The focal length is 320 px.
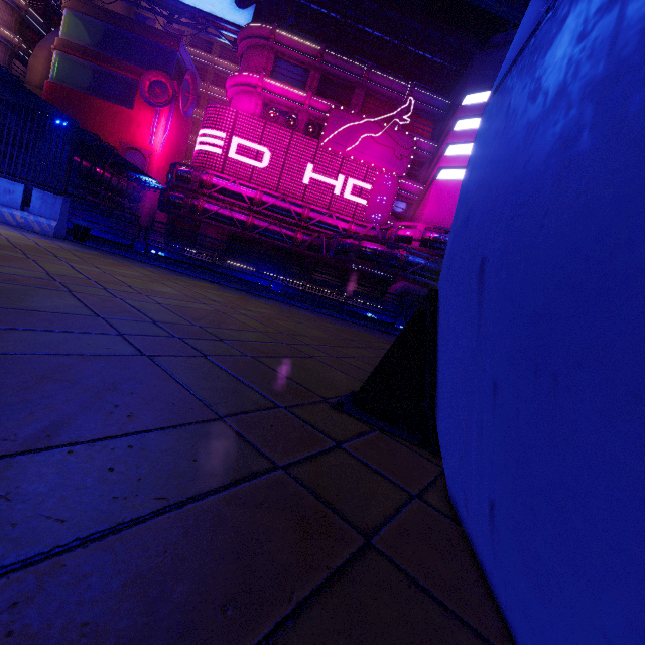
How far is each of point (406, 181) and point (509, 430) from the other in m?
39.5

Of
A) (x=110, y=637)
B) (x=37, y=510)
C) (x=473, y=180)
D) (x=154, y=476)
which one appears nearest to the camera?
(x=110, y=637)

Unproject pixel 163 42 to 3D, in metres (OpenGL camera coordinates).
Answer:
(-19.09, 33.63, -38.78)

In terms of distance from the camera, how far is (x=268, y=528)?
102 centimetres

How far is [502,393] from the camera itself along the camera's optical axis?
86 cm

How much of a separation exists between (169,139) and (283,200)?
21551 mm

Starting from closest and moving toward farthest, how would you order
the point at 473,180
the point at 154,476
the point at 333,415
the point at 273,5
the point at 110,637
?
the point at 110,637, the point at 154,476, the point at 473,180, the point at 333,415, the point at 273,5

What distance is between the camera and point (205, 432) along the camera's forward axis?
4.74 ft

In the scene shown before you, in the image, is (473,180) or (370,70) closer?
(473,180)

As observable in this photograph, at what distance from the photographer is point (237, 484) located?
3.86 feet

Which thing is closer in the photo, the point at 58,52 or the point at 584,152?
the point at 584,152

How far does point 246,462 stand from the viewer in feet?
4.34

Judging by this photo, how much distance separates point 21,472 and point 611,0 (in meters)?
1.85

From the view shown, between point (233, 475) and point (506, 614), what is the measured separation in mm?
946

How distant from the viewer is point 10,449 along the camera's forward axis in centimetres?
102

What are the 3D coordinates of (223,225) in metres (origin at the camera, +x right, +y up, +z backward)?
(-9.85, 9.65, -32.00)

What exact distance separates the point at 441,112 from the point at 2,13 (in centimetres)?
5609

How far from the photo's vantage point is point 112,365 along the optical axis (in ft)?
6.04

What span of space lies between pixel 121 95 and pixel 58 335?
51583 millimetres

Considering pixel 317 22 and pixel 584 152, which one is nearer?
pixel 584 152

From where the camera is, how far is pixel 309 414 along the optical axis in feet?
6.52

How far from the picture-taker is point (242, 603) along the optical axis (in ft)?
2.54

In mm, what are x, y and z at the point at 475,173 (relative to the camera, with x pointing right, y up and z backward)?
(626, 610, -1323)
